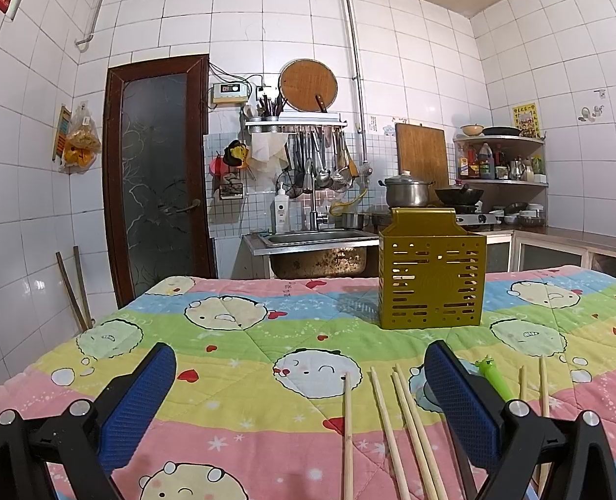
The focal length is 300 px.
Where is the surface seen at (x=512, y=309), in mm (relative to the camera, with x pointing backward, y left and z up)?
(-402, -333, -93)

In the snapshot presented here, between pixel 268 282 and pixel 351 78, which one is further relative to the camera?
pixel 351 78

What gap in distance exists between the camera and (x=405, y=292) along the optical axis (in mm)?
393

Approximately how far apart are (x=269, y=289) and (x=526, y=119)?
7.906 feet

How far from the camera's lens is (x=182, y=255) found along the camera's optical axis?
1.64 meters

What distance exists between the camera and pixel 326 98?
1695 mm

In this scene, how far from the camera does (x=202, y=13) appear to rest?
4.625 feet

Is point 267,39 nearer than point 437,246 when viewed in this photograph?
No

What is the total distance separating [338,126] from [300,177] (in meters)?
0.40

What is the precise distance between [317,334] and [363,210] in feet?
4.87

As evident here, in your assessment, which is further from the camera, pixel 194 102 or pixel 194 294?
pixel 194 102

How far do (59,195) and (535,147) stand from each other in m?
3.15

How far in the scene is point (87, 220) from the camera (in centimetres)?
142.4

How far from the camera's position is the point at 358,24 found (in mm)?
1690

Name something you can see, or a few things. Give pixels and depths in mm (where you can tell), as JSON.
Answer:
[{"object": "mustard-yellow slotted utensil holder", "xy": [431, 282], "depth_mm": 384}, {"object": "brown door", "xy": [156, 168], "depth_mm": 1526}, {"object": "steel sink", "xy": [318, 247], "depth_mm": 1200}, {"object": "green-handled utensil", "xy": [491, 377]}]

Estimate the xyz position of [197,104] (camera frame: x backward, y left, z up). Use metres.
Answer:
(-1.515, 0.628, 0.840)

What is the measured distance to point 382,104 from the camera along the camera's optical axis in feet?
5.95

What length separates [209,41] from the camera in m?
1.46
